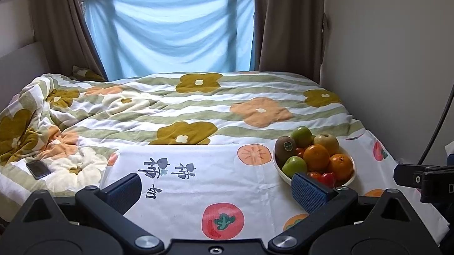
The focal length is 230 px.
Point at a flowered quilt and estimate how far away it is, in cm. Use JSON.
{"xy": [63, 121], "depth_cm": 101.7}
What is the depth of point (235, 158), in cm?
54.8
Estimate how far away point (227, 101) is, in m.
1.21
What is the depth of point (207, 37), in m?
1.71
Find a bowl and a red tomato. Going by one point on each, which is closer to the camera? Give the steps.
Bowl: at (285, 178), depth ~ 44.2 cm
Red tomato: at (222, 222), depth ~ 39.4 cm
Depths: 39.4 < 44.2
Answer: red tomato
